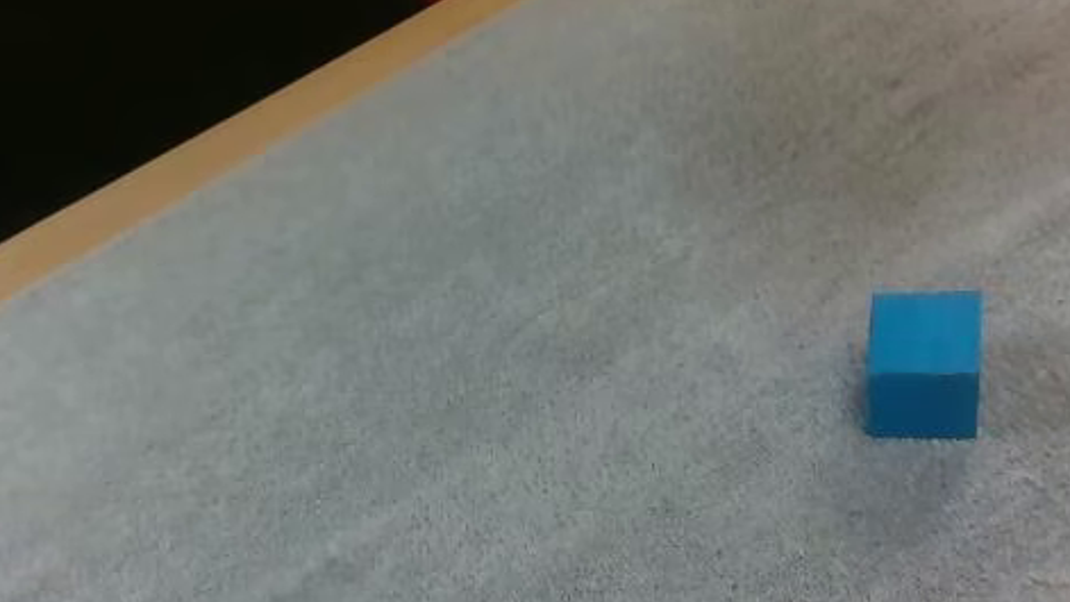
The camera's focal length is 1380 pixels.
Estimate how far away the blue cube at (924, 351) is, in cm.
51.1
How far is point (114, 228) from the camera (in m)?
0.701
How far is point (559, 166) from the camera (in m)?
0.659
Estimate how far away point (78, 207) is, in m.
0.717
